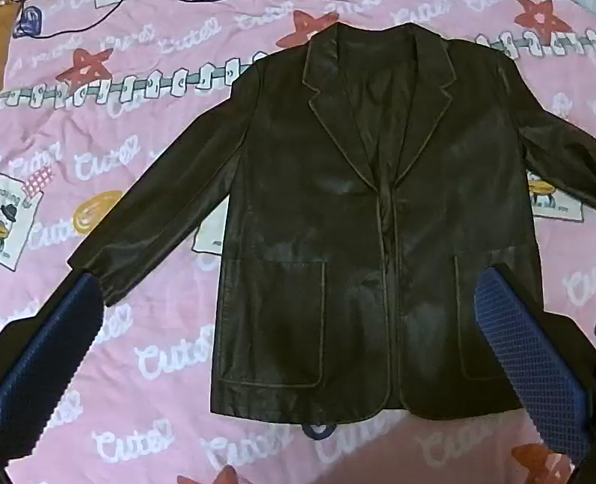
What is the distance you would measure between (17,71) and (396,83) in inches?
37.43

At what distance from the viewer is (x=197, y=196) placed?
2.793 ft

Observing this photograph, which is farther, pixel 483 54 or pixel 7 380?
pixel 483 54

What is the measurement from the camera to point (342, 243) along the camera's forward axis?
0.794 metres

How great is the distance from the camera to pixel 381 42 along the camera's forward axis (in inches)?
35.93

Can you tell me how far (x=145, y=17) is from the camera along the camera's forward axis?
103.3cm

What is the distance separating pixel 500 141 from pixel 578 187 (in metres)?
0.181

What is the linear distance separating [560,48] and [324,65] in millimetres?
569

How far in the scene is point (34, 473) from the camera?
2.376 ft

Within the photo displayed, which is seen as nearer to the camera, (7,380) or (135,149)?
(7,380)

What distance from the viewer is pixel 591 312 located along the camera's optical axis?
0.720m

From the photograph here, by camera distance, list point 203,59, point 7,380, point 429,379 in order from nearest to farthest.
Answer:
point 7,380
point 429,379
point 203,59

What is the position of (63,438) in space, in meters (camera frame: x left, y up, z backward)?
(0.430, -0.392, -0.746)

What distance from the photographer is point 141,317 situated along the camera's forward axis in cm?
80.5

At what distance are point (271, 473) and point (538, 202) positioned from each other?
2.201 ft

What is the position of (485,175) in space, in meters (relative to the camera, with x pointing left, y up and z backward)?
(-0.337, 0.111, -0.784)

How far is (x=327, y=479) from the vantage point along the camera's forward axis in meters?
0.690

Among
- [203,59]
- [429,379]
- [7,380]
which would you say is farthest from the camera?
[203,59]

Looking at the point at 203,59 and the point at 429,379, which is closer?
the point at 429,379

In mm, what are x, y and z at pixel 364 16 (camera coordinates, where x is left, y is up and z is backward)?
(-156, 511, -966)

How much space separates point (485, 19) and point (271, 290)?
0.775 metres

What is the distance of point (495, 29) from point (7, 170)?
46.48 inches

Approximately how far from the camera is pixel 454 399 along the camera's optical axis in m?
0.696
